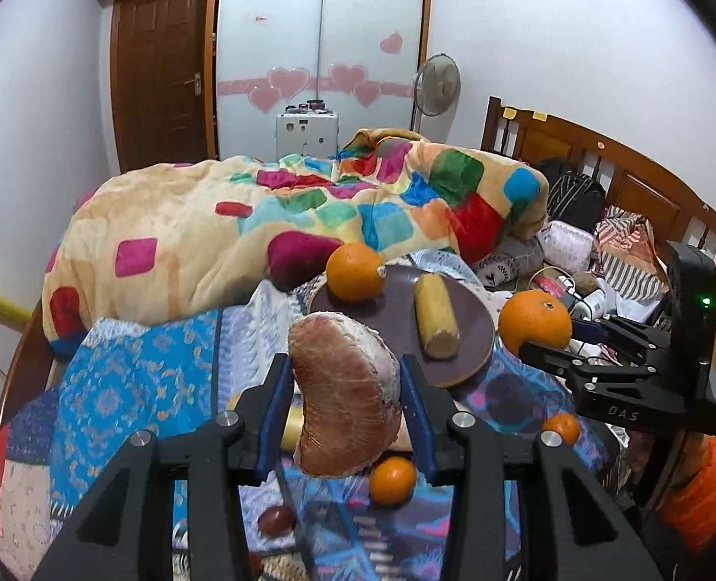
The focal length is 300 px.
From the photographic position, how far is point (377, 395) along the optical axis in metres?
0.097

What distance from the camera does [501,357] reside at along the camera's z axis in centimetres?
28.7

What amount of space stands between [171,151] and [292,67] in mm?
1257

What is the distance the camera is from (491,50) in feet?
3.991

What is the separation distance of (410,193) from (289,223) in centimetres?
42.5

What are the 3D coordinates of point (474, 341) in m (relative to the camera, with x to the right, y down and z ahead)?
(0.119, 0.052, 0.289)

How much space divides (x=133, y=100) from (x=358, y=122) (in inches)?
74.26

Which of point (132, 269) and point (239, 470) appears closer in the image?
point (239, 470)

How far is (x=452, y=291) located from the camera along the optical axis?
354mm

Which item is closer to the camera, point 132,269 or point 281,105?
point 132,269

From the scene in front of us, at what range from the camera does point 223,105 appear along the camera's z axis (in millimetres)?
1531

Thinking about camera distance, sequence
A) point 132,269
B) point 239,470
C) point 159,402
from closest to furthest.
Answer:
point 239,470 → point 159,402 → point 132,269

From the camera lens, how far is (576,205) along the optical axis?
0.855 meters

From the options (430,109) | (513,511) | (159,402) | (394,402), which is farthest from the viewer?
(430,109)

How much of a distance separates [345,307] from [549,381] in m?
0.239

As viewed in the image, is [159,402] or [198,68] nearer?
[159,402]

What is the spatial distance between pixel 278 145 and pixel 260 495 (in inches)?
68.08

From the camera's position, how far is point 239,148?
1.744 m

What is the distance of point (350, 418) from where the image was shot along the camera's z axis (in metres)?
0.100

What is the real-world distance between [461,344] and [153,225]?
586 millimetres

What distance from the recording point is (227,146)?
5.592ft

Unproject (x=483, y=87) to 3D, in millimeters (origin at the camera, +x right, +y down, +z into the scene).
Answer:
(770, -1216, 1396)

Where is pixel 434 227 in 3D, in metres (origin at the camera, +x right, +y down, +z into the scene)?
(0.164, -0.135, 0.624)
